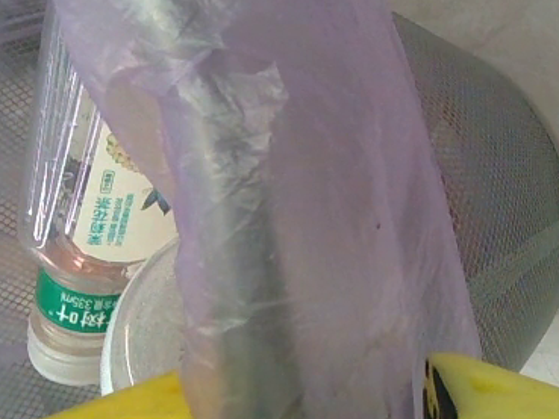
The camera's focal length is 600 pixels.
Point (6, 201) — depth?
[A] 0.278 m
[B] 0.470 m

[A]

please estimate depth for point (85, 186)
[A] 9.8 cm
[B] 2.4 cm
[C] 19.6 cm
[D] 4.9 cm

[C]

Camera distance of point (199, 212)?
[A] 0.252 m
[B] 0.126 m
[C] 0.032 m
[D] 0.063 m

[D]

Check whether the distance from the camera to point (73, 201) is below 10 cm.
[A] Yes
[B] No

[B]

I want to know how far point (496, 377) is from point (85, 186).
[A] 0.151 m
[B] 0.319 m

[A]

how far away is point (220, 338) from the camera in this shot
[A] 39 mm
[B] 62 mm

[B]

